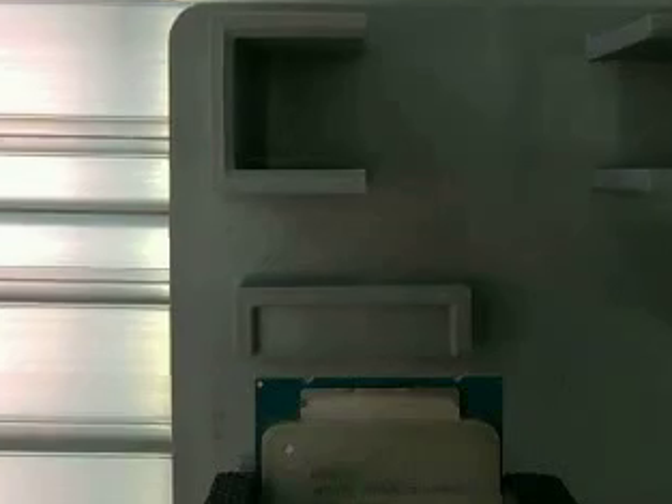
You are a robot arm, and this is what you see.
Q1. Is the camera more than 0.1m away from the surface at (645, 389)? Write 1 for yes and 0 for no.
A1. 1

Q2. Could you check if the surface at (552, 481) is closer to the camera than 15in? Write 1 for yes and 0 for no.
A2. 1

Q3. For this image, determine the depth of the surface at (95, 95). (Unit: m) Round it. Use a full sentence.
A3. The surface at (95, 95) appears at a camera distance of 0.22m.

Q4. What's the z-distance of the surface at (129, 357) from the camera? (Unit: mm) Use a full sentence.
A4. The surface at (129, 357) has a depth from the camera of 226mm.

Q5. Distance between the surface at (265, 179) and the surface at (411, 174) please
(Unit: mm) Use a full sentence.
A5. The straight-line distance between the surface at (265, 179) and the surface at (411, 174) is 51mm.

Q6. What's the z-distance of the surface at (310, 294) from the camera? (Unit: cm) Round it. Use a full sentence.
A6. The distance from the camera to the surface at (310, 294) is 21cm.

